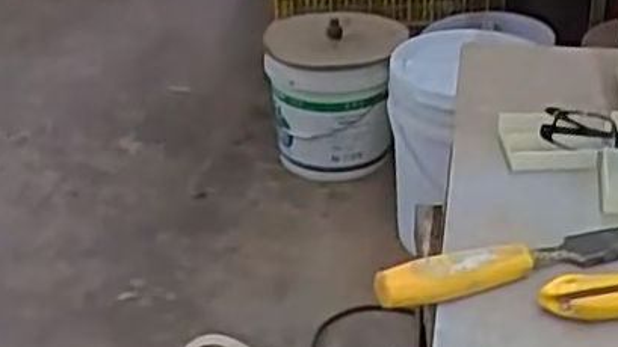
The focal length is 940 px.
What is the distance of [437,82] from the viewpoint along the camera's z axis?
63.50 inches

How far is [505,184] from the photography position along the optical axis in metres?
0.75

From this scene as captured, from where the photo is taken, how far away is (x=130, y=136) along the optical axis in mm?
2170

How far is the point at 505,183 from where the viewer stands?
74.8 cm

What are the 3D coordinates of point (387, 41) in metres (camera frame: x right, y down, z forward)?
(0.162, -0.272, 1.919)

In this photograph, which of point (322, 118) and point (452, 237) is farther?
point (322, 118)

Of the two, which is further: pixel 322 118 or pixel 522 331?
pixel 322 118

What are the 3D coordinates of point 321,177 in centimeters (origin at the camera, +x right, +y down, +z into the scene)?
(2.7, 0.8, 203.4)

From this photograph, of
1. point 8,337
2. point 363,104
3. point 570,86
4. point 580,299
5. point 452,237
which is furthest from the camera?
point 363,104

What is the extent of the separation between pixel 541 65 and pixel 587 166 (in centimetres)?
19.4

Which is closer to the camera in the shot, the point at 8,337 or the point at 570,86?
the point at 570,86

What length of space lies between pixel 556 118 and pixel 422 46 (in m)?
0.98

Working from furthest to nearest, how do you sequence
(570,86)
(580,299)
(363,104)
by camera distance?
(363,104), (570,86), (580,299)

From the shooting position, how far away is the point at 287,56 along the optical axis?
6.361 feet

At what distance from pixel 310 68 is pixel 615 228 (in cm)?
129.1

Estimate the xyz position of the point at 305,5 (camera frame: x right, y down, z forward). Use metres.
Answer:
(-0.007, -0.393, 2.180)

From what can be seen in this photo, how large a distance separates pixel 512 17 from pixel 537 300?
1.48 m

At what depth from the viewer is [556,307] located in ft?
2.00

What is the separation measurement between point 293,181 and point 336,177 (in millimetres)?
94

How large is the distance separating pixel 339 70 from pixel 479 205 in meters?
1.18

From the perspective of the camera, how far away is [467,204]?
0.75m

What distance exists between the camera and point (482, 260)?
633mm

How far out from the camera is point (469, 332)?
0.61m
